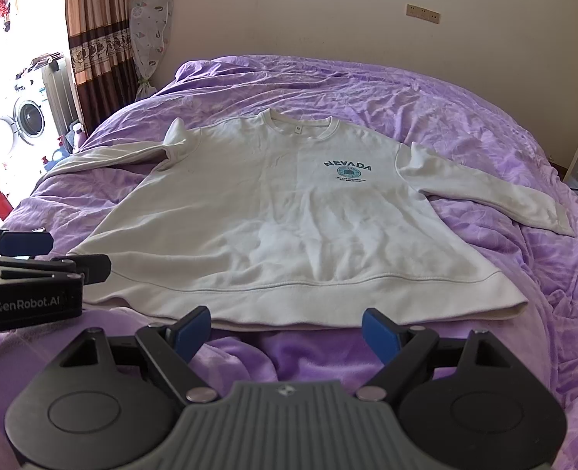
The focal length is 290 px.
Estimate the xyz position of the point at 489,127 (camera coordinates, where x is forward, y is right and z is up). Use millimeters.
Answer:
(748, 671, 366)

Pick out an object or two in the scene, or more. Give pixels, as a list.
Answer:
- ribbed band (330, 296)
- washing machine (29, 118)

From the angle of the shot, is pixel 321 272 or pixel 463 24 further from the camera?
pixel 463 24

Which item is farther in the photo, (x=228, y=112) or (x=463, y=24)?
(x=463, y=24)

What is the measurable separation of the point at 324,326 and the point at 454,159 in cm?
58.6

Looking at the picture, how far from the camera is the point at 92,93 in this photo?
1294mm

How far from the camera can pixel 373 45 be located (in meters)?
1.643

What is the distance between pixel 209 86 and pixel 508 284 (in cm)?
95.8

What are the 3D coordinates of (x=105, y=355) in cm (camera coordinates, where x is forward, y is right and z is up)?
(6.3, -5.1, -3.3)

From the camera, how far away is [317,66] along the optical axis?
44.14 inches

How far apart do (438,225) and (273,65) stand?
3.397ft

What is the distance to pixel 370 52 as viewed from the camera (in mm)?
1682

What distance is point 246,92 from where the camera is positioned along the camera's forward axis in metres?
0.796

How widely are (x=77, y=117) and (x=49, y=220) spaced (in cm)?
197.9

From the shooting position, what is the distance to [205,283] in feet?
0.915

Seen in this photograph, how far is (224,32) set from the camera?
5.510ft

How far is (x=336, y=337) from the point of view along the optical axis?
21.7 cm

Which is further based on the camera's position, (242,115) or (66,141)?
(66,141)
